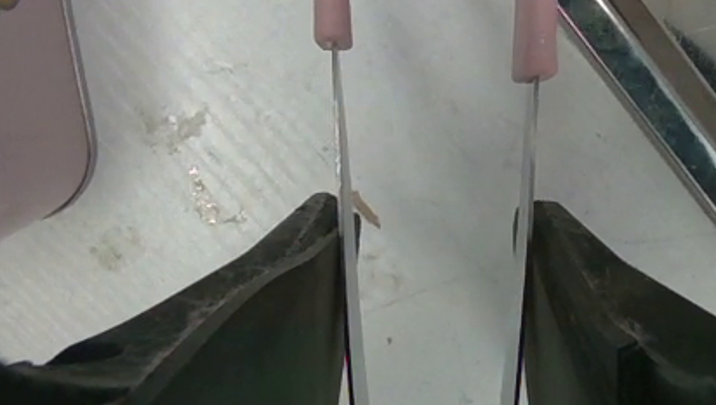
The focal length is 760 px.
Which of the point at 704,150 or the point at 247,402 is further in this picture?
the point at 704,150

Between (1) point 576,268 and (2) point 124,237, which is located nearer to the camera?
(1) point 576,268

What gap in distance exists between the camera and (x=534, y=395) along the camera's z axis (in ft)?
0.393

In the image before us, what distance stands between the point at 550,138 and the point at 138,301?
0.122 meters

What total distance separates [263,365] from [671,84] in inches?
5.74

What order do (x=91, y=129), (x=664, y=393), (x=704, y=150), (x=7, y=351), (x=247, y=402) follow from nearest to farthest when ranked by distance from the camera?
(x=664, y=393) → (x=247, y=402) → (x=704, y=150) → (x=91, y=129) → (x=7, y=351)

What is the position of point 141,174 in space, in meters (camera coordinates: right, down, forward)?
(-0.057, -0.008, 0.211)

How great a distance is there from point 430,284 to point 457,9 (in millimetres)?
75

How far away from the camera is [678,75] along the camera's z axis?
7.25 inches

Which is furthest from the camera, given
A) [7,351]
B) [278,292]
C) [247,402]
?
[7,351]

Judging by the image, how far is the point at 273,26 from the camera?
7.72 inches

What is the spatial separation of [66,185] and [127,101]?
1.02 inches

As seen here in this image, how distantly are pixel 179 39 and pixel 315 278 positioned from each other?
114 mm

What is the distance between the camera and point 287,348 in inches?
3.60

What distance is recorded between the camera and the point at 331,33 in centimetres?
12.4

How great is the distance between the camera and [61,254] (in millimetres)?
220

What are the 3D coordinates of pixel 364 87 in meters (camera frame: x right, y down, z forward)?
(0.002, -0.030, 0.197)

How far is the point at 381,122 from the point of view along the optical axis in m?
0.199

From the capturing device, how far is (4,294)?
0.741 ft

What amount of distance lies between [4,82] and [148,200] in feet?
0.171

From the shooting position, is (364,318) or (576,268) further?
(364,318)

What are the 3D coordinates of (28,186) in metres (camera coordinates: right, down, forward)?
(-0.074, -0.004, 0.182)

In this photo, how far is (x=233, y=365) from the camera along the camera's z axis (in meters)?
0.072
